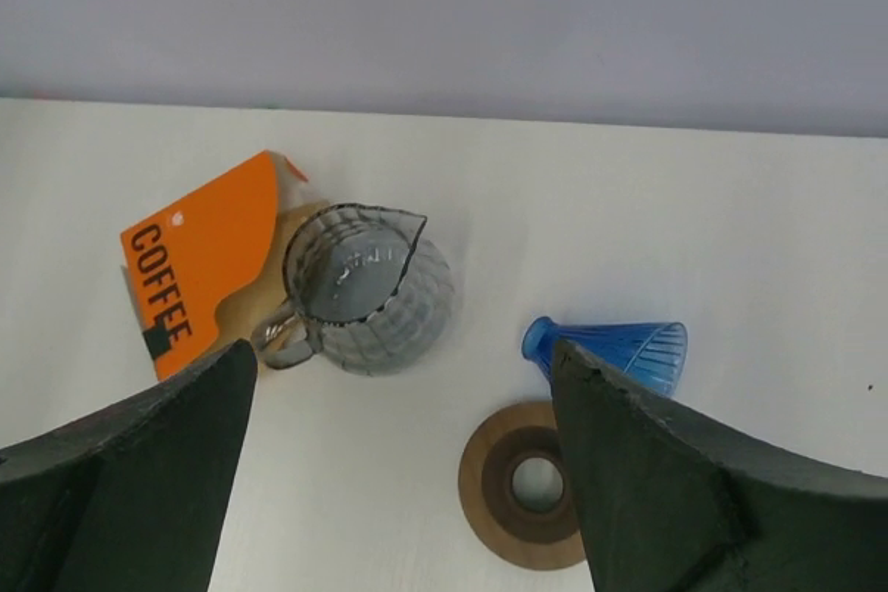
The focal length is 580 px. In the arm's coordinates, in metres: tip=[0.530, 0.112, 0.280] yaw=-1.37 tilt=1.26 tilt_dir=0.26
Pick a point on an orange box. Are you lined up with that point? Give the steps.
Orange box: at (202, 258)
Where the gripper would land if lowered vertically: (478, 445)
Offset right in the picture ≈ -0.181 m
Offset up in the picture ≈ 0.122 m
Picture right, in the arm's axes = (cos(yaw), sin(yaw)) = (cos(-1.37), sin(-1.37)) = (0.199, -0.980)
Picture up, in the arm's axes = (-sin(yaw), cos(yaw)) = (0.980, 0.199)
Move = offset right * picture right + offset up * picture up = -0.181 * (0.199, -0.980) + 0.122 * (0.980, 0.199) = (0.084, 0.202) m
Target = tip + move = (0.530, 0.112) + (0.084, 0.202) = (0.614, 0.314) m
Distance to move = sqrt(0.084^2 + 0.202^2) = 0.219 m
Lined up (within 0.02 m)? 0.219 >= 0.02, so no
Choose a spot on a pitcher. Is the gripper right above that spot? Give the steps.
Pitcher: at (368, 284)
Where the gripper would land if lowered vertically: (478, 445)
Offset right in the picture ≈ -0.076 m
Offset up in the picture ≈ 0.114 m
Picture right, in the arm's axes = (cos(yaw), sin(yaw)) = (cos(-1.37), sin(-1.37)) = (0.199, -0.980)
Picture up, in the arm's axes = (-sin(yaw), cos(yaw)) = (0.980, 0.199)
Move = offset right * picture right + offset up * picture up = -0.076 * (0.199, -0.980) + 0.114 * (0.980, 0.199) = (0.097, 0.097) m
Target = tip + move = (0.530, 0.112) + (0.097, 0.097) = (0.627, 0.209) m
Distance to move = sqrt(0.097^2 + 0.097^2) = 0.137 m
Lined up (within 0.02 m)? 0.137 >= 0.02, so no
